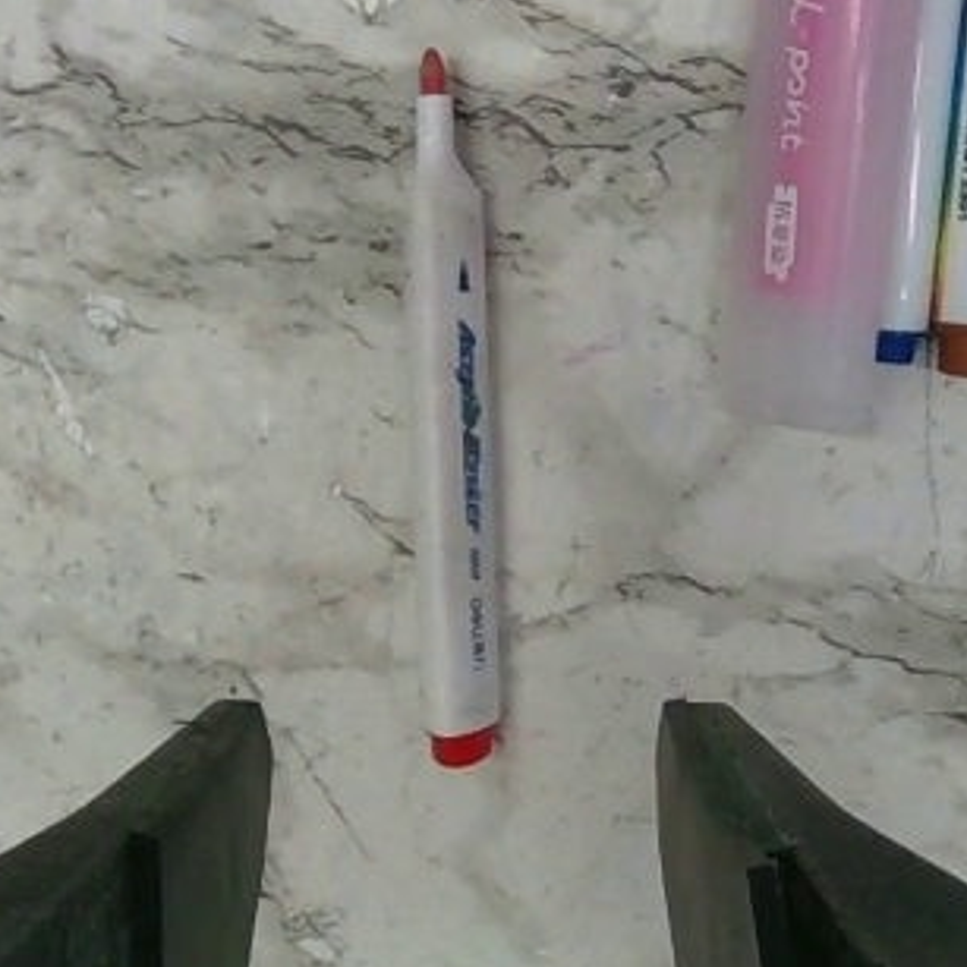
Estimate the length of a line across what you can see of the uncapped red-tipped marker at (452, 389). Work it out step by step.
Real size: about 11.1 cm
Endpoints: (438, 51), (469, 765)
Apparent size = sqrt((469 - 438)^2 + (765 - 51)^2) = 715 px
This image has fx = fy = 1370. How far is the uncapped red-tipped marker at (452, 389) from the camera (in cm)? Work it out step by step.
Depth = focal length * real size / apparent size = 1370 * 11.1 / 715 = 21.3 cm
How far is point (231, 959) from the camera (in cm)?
12.8
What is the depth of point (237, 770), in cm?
12.8
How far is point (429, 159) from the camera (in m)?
0.202
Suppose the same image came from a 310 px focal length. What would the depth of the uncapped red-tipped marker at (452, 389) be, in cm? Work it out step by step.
Depth = focal length * real size / apparent size = 310 * 11.1 / 715 = 4.8 cm
